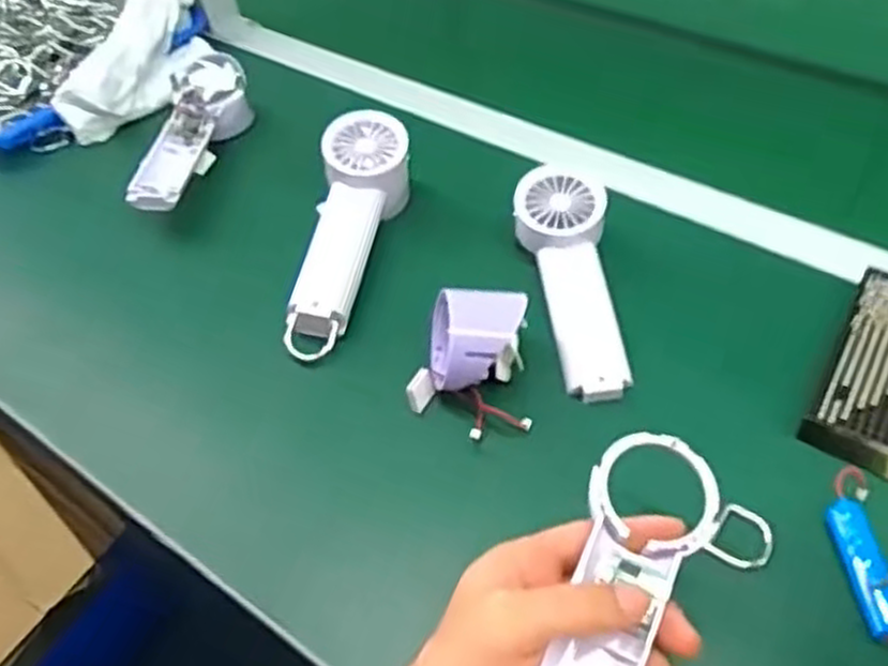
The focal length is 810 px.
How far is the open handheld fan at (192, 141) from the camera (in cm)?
68.1
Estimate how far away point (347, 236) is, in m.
0.56
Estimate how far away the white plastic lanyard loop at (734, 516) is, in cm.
44.3
